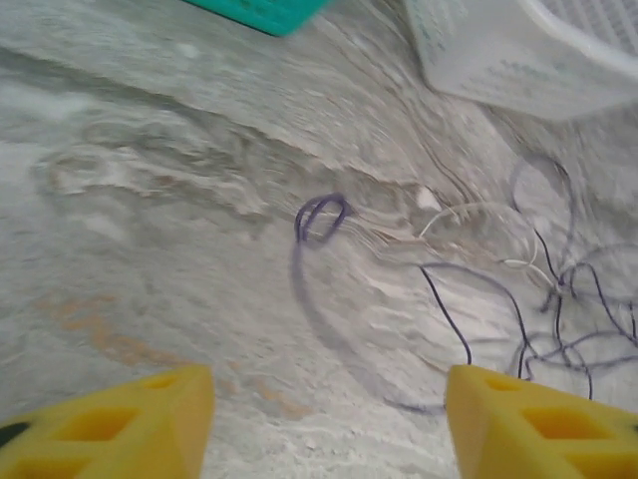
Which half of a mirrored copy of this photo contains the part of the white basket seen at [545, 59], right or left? left
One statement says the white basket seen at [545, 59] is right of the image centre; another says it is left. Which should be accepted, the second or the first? the first
